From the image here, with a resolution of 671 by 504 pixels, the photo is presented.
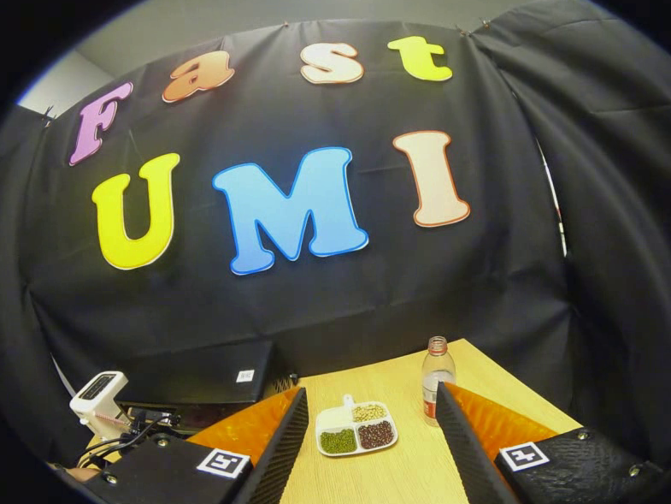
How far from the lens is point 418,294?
2.087 ft

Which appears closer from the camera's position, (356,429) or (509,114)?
(356,429)

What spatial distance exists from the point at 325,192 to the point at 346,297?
0.897ft

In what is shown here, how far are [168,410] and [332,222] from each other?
53.8 centimetres

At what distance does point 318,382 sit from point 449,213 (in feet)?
1.915

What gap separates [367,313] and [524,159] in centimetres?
64.0

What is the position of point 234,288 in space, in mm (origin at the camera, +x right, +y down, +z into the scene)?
(-231, 90, 589)

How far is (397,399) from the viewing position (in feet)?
1.657

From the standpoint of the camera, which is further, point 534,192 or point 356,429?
point 534,192

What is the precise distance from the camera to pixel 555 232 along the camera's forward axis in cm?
58.7

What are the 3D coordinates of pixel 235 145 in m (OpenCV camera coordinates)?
(-0.232, -0.277, 0.556)

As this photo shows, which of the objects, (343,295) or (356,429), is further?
(343,295)

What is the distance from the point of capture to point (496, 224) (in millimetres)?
621

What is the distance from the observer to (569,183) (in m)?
0.508

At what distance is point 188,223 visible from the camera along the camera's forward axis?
561mm

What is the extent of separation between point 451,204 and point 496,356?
0.505m

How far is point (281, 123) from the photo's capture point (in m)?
0.563

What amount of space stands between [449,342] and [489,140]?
2.112 ft

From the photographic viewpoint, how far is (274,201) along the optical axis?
0.578 meters

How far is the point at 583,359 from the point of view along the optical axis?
51.8 centimetres

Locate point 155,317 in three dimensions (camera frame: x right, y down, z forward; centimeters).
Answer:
(-46.1, 17.0, 56.7)
